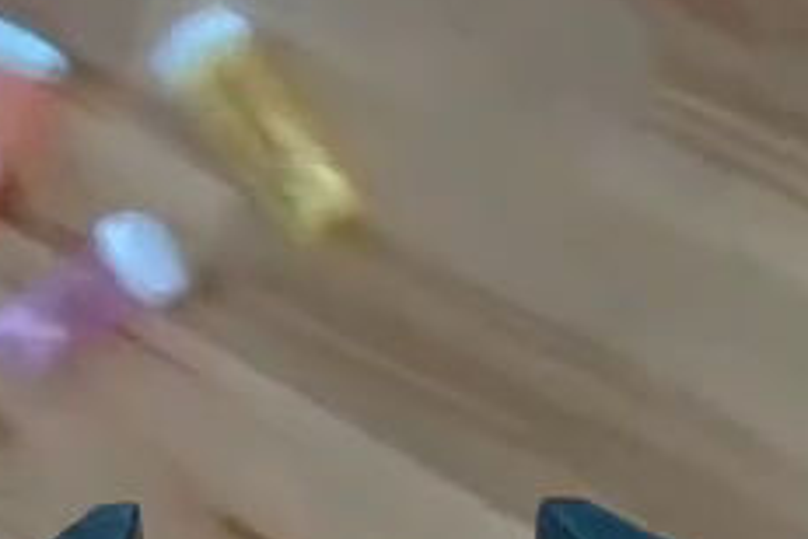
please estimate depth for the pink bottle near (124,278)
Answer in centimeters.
around 34 cm
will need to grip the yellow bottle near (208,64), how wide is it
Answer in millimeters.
around 24 mm
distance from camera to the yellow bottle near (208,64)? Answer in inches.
around 13 in
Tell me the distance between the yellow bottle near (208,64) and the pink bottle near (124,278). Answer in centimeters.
around 7 cm
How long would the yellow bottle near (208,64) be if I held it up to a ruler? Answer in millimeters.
around 75 mm
